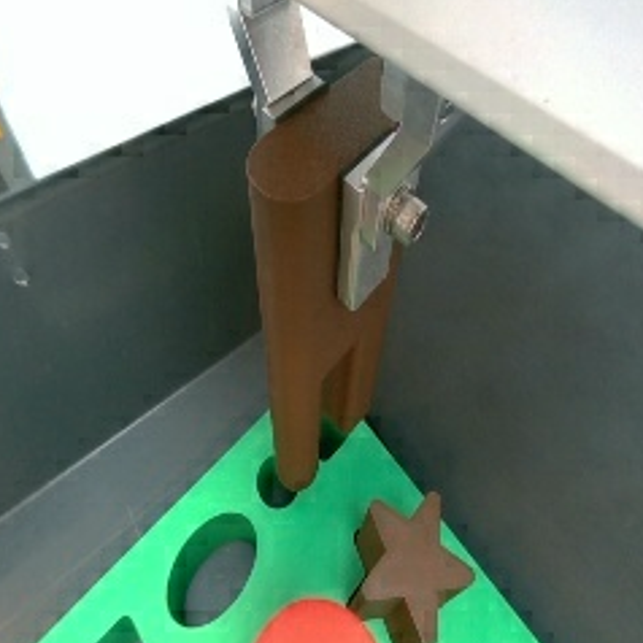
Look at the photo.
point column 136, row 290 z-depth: 28.4 cm
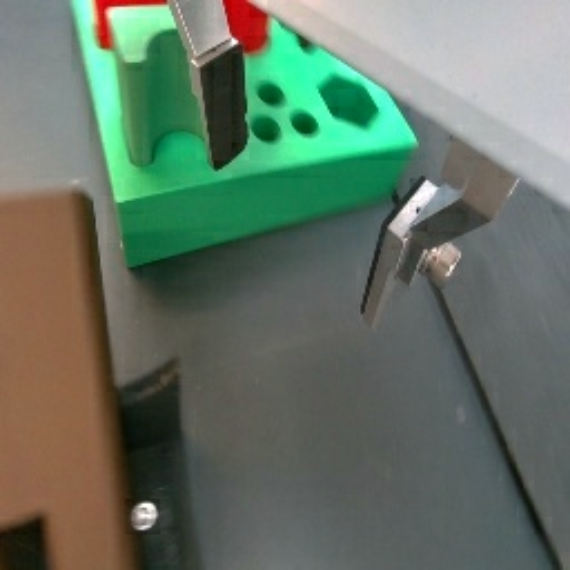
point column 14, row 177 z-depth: 23.9 cm
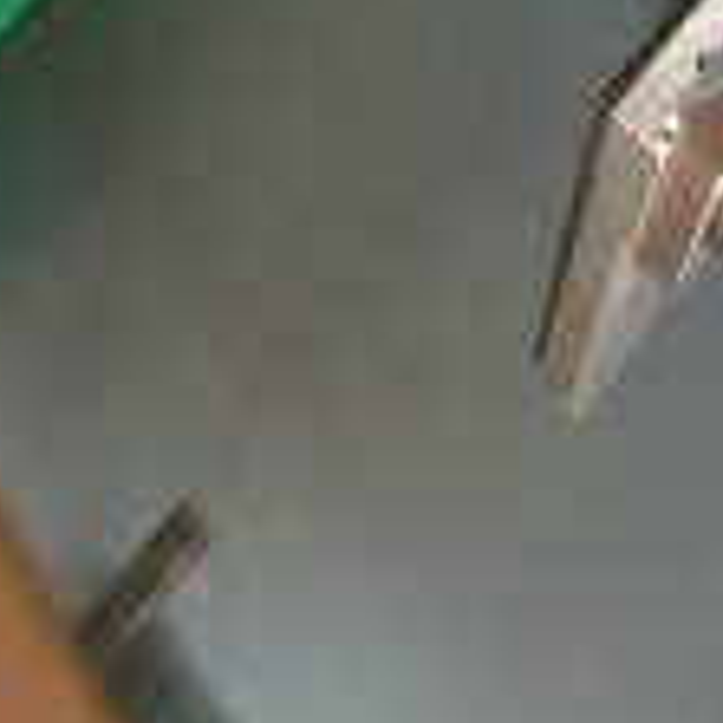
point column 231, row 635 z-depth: 23.0 cm
